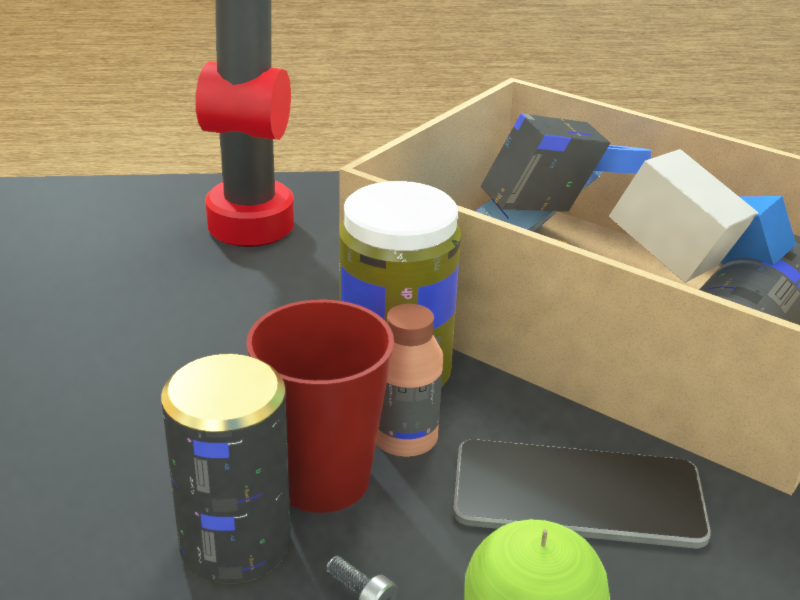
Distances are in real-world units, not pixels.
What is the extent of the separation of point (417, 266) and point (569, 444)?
0.165m

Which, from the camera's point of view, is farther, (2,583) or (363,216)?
(363,216)

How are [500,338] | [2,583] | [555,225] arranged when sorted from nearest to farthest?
1. [2,583]
2. [500,338]
3. [555,225]

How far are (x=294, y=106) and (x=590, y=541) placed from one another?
2.322 m

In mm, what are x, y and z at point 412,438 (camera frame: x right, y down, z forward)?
(8, 93, 678)

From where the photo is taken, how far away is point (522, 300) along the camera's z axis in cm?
73.1

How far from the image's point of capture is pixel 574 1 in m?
3.744

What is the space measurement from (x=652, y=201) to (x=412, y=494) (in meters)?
0.275

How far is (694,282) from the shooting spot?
884mm

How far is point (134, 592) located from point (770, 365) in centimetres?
40.7

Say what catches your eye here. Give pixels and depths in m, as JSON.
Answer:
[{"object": "box", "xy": [682, 214], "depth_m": 0.722}, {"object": "bolt", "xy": [361, 581], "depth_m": 0.572}]

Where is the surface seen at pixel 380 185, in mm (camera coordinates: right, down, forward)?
(-14, -80, 714)

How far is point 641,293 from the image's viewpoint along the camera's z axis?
0.668 metres

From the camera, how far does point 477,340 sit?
0.774 metres

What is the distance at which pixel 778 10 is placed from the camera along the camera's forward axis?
12.236 feet

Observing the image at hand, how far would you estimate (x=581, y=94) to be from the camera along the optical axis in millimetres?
2952

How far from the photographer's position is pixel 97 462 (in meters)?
0.671
